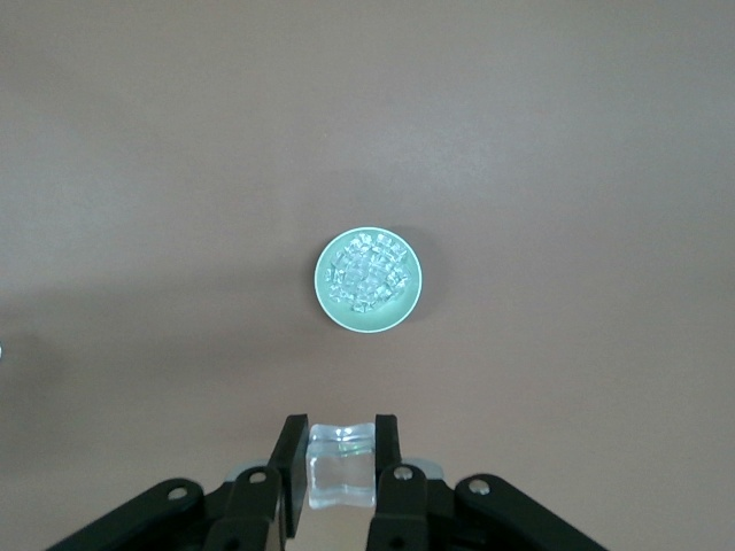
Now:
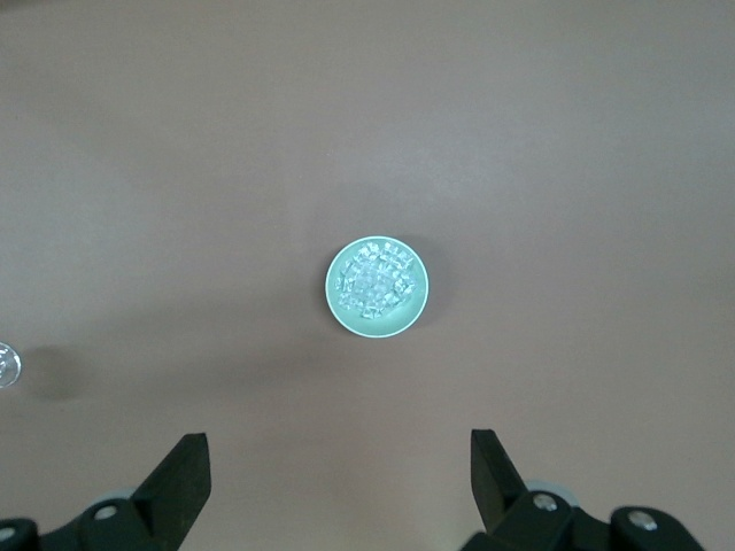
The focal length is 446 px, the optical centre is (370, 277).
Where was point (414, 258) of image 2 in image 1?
[407, 251]
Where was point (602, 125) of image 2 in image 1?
[611, 115]
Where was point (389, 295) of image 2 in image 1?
[381, 288]
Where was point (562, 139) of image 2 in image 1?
[568, 129]
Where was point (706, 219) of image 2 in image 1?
[716, 218]
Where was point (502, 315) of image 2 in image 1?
[498, 311]
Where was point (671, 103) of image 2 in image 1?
[686, 93]
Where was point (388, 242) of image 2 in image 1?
[381, 234]
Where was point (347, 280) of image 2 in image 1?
[337, 272]
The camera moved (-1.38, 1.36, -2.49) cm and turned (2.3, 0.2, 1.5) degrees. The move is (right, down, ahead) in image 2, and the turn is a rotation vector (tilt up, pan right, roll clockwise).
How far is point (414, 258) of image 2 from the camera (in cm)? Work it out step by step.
Same point in image 1: (407, 251)
Lens distortion: small
Without the rotation = (407, 251) rotated by (-2.3, -0.2, -1.5) degrees = (405, 268)
Disparity in y = 268 - 258 = 10 px
Pixels from centre = 268 - 277 = -9 px
Depth = (focal length * move down - pixels from centre * move ahead) / disparity = (446 * 1.36 - (-9) * (-2.49)) / 10 = (606.56 - 22.41) / 10 = 584.15 / 10 = 58.4 cm
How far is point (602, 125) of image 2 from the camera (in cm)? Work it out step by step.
Same point in image 1: (611, 115)
Lens distortion: small
Without the rotation = (611, 115) rotated by (-2.3, -0.2, -1.5) degrees = (602, 129)
Disparity in y = 129 - 125 = 4 px, too small to triangulate
Depth: about 61.1 cm
